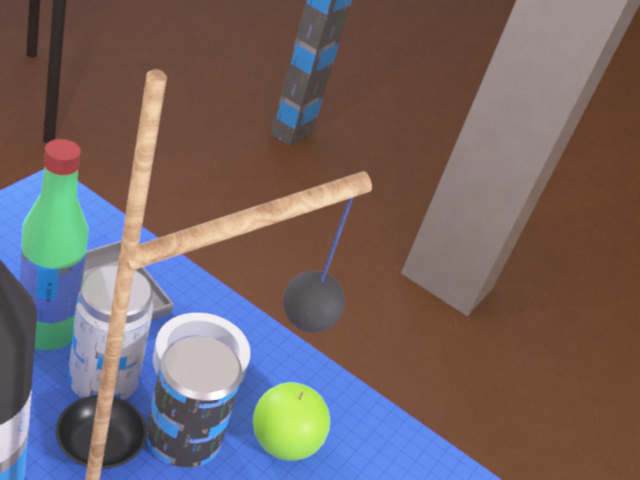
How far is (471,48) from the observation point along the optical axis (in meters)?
3.18

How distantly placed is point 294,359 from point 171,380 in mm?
227

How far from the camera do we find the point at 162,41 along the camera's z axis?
270.3 centimetres

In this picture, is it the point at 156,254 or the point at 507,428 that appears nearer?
the point at 156,254

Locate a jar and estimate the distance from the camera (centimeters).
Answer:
(96, 332), 83.0 centimeters

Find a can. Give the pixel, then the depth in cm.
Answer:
(192,401), 80.2 cm

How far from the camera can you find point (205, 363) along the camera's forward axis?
32.56 inches

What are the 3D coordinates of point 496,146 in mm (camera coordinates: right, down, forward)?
(361, -191, 1890)

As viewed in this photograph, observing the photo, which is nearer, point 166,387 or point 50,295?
point 166,387

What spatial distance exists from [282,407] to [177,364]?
115 mm

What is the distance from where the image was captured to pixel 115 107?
2.40 m

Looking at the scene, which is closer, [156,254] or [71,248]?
[156,254]

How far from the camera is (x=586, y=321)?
2227mm

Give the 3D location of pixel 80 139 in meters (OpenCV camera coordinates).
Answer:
(-0.586, -0.246, 2.263)

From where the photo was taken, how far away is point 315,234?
221.6cm

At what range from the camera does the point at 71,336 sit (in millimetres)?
944

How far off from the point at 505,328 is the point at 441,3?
5.429 feet

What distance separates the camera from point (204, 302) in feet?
3.41

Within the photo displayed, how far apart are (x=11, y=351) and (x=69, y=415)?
0.25 metres
